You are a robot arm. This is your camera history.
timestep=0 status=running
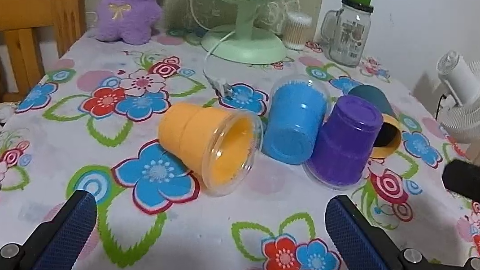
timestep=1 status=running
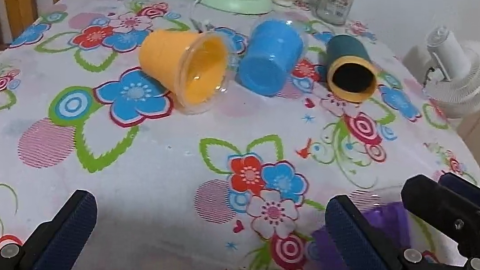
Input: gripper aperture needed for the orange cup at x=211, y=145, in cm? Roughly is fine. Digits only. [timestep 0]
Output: 9
